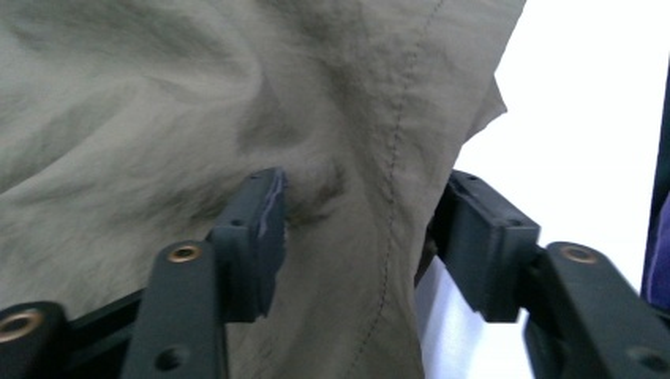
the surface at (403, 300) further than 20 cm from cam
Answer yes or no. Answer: No.
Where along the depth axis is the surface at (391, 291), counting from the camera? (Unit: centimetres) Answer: 9.4
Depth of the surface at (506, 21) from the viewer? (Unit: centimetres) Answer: 8.0
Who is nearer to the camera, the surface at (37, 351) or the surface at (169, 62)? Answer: surface at (37, 351)
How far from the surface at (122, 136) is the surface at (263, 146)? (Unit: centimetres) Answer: 3.8
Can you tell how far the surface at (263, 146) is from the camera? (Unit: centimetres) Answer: 10.1
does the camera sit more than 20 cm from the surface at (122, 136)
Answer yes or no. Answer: No.
